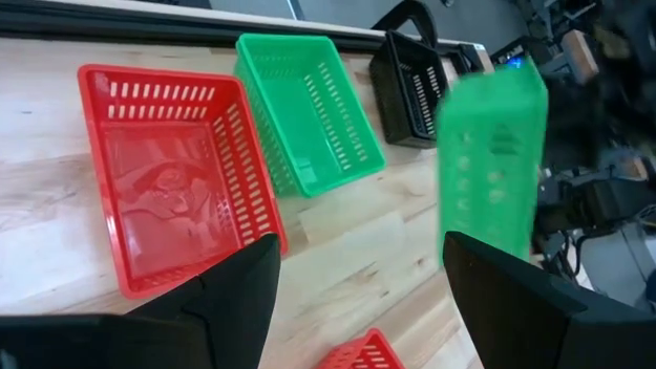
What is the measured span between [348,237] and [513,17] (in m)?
4.48

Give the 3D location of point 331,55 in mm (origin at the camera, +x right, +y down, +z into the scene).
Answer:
(3, -139, 368)

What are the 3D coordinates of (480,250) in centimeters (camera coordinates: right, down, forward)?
(4.0, 1.7, 8.8)

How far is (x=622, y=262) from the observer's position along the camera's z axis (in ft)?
9.59

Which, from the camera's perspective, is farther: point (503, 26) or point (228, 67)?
point (503, 26)

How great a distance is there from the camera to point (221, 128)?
0.30 meters

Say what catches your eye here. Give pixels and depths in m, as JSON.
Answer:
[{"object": "table", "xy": [354, 257], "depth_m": 0.372}, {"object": "red basket", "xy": [171, 186], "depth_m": 0.278}]

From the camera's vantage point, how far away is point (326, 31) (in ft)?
1.48

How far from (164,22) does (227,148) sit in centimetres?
13.3

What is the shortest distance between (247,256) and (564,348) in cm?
6.8

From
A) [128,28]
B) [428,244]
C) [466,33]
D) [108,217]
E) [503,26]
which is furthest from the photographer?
[503,26]

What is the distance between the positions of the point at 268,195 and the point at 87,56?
0.612 feet

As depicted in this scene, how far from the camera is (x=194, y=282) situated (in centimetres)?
7.1

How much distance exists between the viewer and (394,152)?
0.47 meters

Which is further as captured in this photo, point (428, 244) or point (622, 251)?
point (622, 251)

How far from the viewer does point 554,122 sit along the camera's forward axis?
0.28m

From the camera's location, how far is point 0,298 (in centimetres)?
20.2

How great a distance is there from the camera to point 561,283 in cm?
6.8
